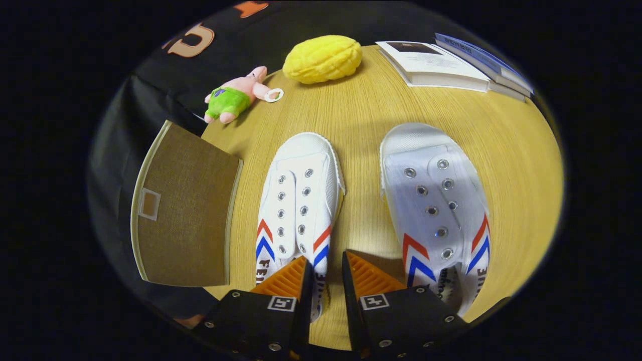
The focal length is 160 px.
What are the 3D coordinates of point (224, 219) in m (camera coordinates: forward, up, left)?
(0.245, -0.065, 0.175)

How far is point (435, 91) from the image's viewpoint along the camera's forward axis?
0.146 meters

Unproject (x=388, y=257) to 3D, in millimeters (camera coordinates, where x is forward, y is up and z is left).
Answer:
(136, -78, -61)

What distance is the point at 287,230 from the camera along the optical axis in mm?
141

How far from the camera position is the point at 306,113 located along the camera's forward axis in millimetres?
255

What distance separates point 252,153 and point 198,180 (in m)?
0.132

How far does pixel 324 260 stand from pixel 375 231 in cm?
6.0

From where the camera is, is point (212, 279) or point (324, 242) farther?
point (212, 279)

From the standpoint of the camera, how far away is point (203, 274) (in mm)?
172

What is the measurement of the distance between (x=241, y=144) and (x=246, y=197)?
0.171 metres

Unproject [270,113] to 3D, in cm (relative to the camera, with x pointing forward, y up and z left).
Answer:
(32.4, 19.3, 12.5)

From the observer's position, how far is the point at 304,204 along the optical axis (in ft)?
0.469

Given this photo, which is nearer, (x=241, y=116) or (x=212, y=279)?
(x=212, y=279)

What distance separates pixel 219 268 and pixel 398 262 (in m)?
0.276

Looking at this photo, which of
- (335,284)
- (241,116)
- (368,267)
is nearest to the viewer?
(368,267)

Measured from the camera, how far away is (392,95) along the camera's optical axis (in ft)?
0.587

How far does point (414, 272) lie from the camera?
92 mm

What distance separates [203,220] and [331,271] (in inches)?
8.25

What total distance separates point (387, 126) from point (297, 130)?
145mm

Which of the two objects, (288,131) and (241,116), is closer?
(288,131)

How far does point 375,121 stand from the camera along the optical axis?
183 mm

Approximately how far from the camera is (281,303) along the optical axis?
6.1 cm

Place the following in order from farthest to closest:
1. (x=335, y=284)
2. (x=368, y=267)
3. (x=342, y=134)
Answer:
(x=342, y=134) > (x=335, y=284) > (x=368, y=267)
